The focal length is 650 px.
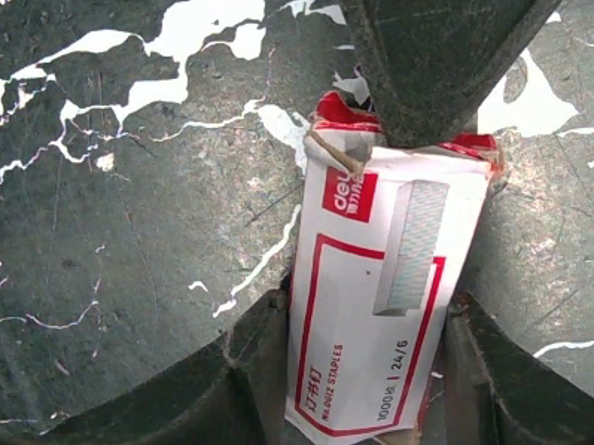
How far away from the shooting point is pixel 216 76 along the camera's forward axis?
0.487 feet

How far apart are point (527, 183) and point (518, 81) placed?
23 mm

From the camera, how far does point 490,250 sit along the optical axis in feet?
0.476

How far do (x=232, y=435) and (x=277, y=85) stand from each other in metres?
0.083

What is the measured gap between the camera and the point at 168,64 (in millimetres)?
150

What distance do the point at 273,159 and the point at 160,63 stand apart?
3.3 centimetres

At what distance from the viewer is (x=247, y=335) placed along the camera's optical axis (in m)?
0.113

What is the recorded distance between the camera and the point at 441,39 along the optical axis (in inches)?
3.86

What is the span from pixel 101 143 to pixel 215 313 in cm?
4.7

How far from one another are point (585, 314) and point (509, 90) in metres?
0.056

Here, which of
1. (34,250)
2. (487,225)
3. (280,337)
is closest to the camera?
(280,337)

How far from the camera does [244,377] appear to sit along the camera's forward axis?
96mm

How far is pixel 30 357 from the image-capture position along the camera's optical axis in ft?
0.561

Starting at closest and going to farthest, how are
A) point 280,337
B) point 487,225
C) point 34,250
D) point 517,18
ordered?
point 517,18 → point 280,337 → point 487,225 → point 34,250

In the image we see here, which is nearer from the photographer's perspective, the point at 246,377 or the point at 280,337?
the point at 246,377

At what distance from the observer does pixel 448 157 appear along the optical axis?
0.116m

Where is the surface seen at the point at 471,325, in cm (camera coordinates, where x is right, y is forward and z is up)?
(3.1, 11.2, -1.8)

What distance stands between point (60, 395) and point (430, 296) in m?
0.101

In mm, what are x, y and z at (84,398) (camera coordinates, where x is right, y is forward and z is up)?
(-52, 171, -44)

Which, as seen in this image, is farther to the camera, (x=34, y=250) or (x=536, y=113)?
(x=34, y=250)

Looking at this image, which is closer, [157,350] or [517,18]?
[517,18]

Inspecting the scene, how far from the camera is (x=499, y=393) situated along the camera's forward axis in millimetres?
81

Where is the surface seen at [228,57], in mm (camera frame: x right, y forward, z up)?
(-15, 147, 36)
